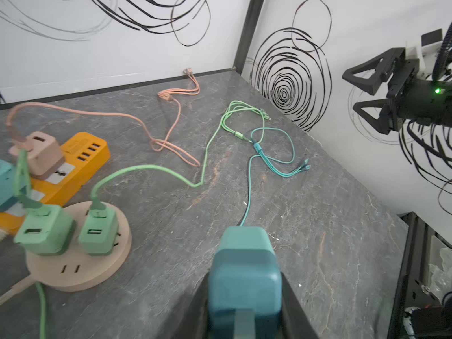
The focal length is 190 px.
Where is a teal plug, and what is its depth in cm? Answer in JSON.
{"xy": [100, 227], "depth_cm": 21.2}
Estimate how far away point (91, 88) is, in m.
0.443
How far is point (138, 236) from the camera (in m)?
0.286
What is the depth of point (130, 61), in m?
0.468
